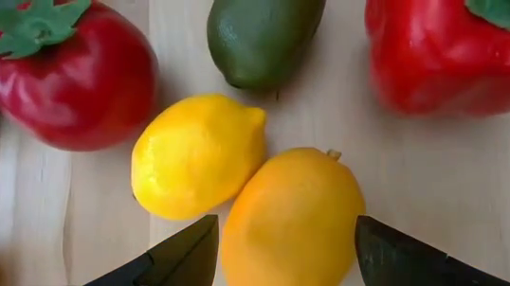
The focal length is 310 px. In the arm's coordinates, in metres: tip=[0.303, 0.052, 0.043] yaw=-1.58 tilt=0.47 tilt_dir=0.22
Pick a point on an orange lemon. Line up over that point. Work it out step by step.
Orange lemon: pixel (290, 230)
Going straight down, the gripper lands at: (291, 226)
Offset right in the image ≈ -0.001 m
Offset up in the image ≈ -0.001 m
Image right, in the arm's axes = (cos(yaw), sin(yaw)) = (cos(-1.58), sin(-1.58)) = (-0.009, -1.000)
Image up, in the arm's axes = (-sin(yaw), cos(yaw)) = (1.000, -0.009)
Move = offset right · image right + offset up · image up = -0.001 · (-0.009, -1.000) + (-0.001) · (1.000, -0.009) = (-0.001, 0.001) m
Goal = tip + move = (0.303, 0.052) + (-0.001, 0.001) = (0.302, 0.053) m
Length of the move = √((-0.001)² + 0.001²) = 0.001 m
Lined up before moving (within 0.02 m)? 0.001 < 0.02, so yes
